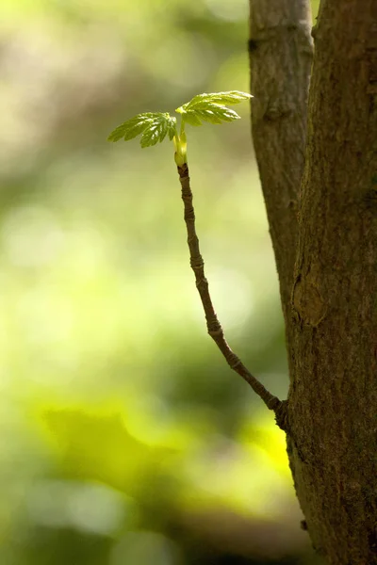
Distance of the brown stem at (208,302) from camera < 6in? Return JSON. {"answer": false}
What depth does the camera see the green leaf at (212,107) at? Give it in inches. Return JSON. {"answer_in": 12.2}
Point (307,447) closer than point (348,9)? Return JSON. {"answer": false}
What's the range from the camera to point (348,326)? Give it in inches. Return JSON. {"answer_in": 12.2}
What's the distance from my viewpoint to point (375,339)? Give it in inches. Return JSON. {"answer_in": 12.2}
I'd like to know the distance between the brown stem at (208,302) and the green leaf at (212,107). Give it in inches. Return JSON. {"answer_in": 2.7}
